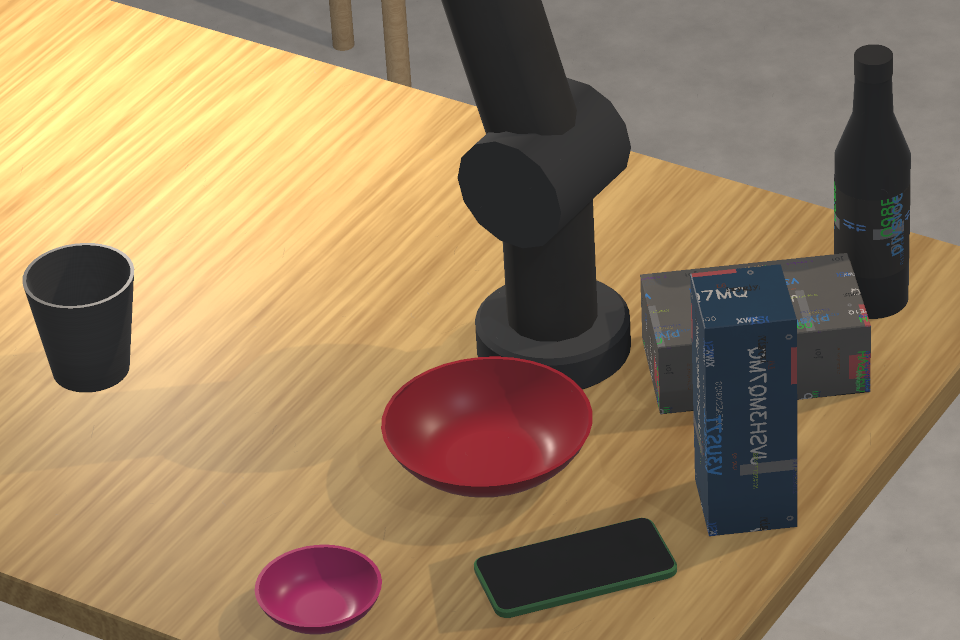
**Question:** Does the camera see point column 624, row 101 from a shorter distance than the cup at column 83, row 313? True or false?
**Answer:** False.

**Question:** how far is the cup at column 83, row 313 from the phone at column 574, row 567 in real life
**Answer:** 0.45 meters

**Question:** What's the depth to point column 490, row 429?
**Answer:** About 3.02 meters from the camera.

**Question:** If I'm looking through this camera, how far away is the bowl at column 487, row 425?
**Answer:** Depth: 3.02 meters.

